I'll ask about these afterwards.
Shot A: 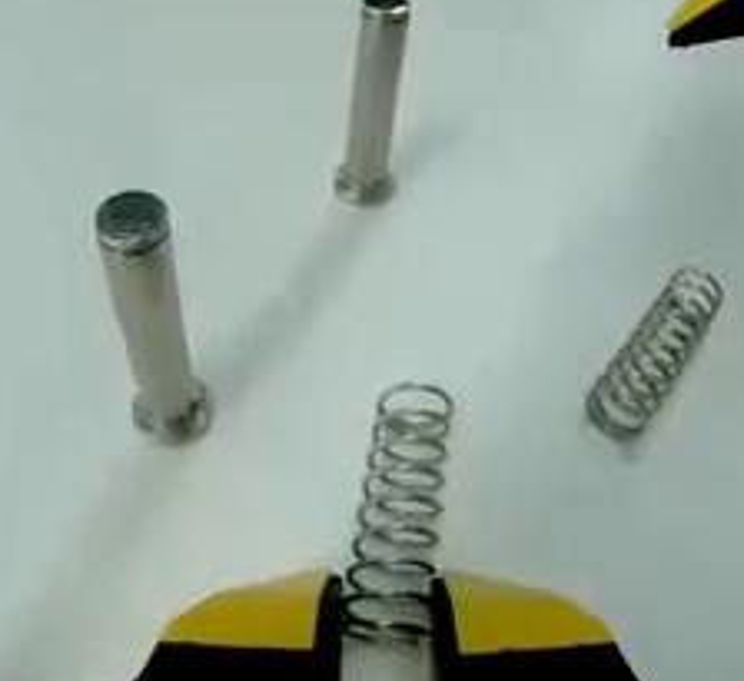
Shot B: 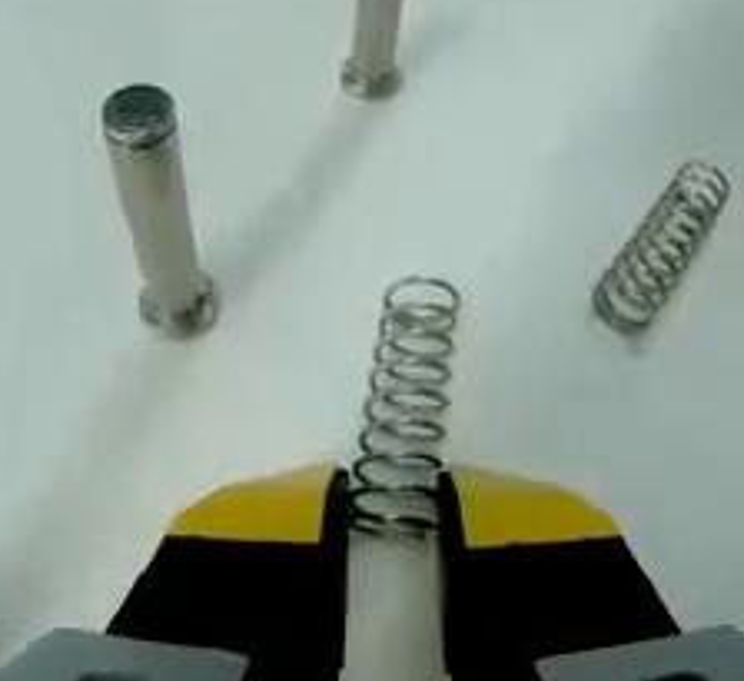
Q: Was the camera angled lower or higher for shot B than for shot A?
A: lower
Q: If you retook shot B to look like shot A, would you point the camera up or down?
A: up
